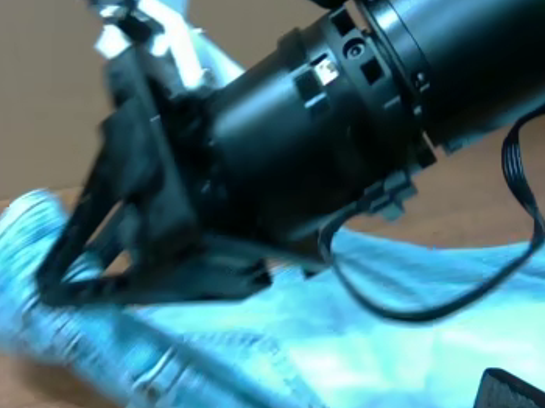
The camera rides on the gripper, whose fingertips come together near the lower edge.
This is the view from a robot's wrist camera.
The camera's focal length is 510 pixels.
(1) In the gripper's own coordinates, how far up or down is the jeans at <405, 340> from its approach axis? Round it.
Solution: It's 15 cm down in the gripper's frame.
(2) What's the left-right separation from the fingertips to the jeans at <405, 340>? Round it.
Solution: 11 cm right.
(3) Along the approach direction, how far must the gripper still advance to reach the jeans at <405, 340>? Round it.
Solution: Around 20 cm to go.
